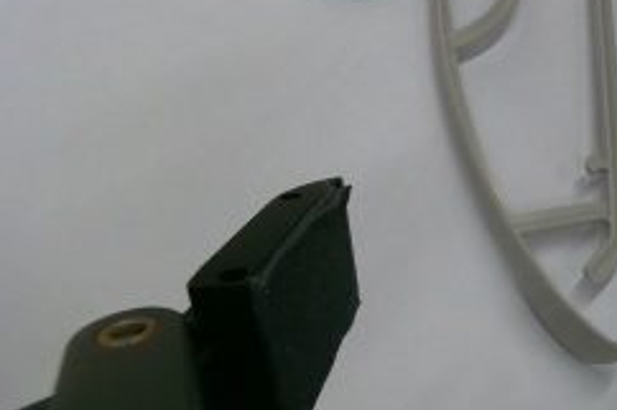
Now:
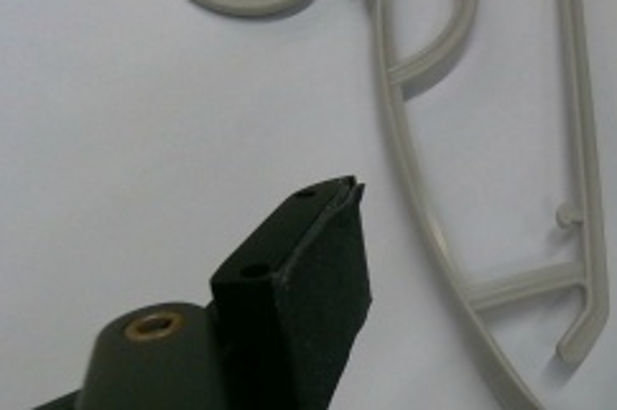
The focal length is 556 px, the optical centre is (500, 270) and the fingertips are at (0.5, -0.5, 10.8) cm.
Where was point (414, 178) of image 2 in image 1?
[467, 124]
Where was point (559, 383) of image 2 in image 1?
[588, 299]
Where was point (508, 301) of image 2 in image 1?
[546, 228]
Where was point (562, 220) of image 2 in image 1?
[590, 167]
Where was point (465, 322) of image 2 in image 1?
[509, 243]
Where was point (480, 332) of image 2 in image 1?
[523, 249]
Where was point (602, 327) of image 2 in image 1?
out of view
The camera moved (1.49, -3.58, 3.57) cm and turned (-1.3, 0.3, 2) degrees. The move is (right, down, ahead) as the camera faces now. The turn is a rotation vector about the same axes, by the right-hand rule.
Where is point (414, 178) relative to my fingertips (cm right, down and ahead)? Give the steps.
In image 1: (467, 124)
Lens distortion: small
Corrected for the turn = (467, 124) rotated by (1.3, -0.3, -2) degrees = (459, 112)
Shift in y = 112 − 178 = -66 px
Pixels from centre = 112 − 270 = -158 px
Depth = (focal length × move down − pixels from centre × move ahead) ÷ shift = (556 × (-3.58) − (-158) × 3.57) ÷ (-66) = (-1990.48 − (-564.06)) ÷ (-66) = -1426.42 ÷ (-66) = 21.6 cm
Right of the camera = (x − centre x) × depth ÷ focal length = (414 − 500) × 21.6 ÷ 556 = -3.3 cm
Down from the camera = (y − centre y) × depth ÷ focal length = (178 − 270) × 21.6 ÷ 556 = -3.6 cm
Offset = (right, down, depth) − fingertips = (-3.3, -3.6, 21.6) − (0.5, -0.5, 10.8) = (-3.8, -3.1, 10.8) cm
Would closing now pinch that exact spot? no
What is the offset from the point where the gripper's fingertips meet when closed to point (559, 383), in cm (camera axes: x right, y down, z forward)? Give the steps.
In image 1: (588, 299)
Lens distortion: small
Corrected for the turn = (588, 299) rotated by (1.3, -0.3, -2) degrees = (586, 283)
Shift in y = 283 − 383 = -100 px
Pixels from centre = 283 − 270 = 13 px
Depth = (focal length × move down − pixels from centre × move ahead) ÷ shift = (556 × (-3.58) − 13 × 3.57) ÷ (-100) = (-1990.48 − 46.41) ÷ (-100) = -2036.89 ÷ (-100) = 20.4 cm
Right of the camera = (x − centre x) × depth ÷ focal length = (559 − 500) × 20.4 ÷ 556 = 2.2 cm
Down from the camera = (y − centre y) × depth ÷ focal length = (383 − 270) × 20.4 ÷ 556 = 4.1 cm
Offset = (right, down, depth) − fingertips = (2.2, 4.1, 20.4) − (0.5, -0.5, 10.8) = (1.7, 4.6, 9.6) cm
Would closing now pinch that exact spot? no
